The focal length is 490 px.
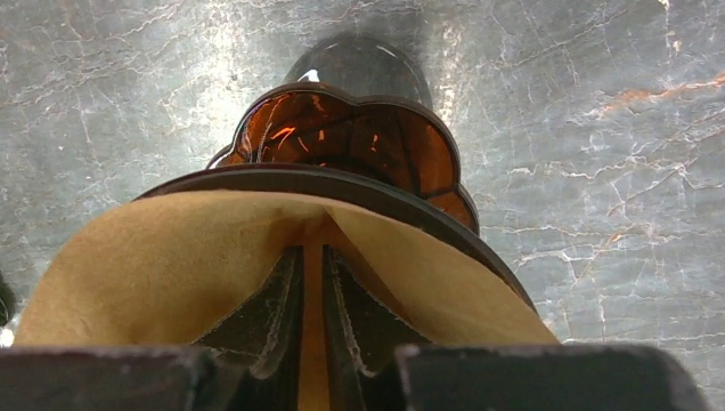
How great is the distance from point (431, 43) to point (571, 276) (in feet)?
0.587

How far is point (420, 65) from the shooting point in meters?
0.277

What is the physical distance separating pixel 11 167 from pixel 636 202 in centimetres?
41.1

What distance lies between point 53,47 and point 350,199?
268mm

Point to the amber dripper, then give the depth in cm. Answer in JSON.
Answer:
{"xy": [350, 136], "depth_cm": 15.2}

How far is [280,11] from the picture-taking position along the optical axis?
26.7 cm

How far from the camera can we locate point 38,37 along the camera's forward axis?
0.919 feet

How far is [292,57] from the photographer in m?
0.279

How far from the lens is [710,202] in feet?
0.999

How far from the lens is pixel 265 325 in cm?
8.5

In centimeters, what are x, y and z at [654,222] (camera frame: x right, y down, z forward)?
(17.6, 1.0, 31.3)

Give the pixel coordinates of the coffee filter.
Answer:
(168, 267)

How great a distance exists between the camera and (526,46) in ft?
0.883

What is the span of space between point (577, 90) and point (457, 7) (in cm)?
8.1

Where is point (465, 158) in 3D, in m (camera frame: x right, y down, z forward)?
(0.061, -0.028, 0.301)

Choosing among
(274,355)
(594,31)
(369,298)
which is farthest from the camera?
(594,31)

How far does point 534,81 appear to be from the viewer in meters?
0.278

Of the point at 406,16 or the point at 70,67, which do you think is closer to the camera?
the point at 406,16

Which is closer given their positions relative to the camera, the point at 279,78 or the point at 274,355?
the point at 274,355
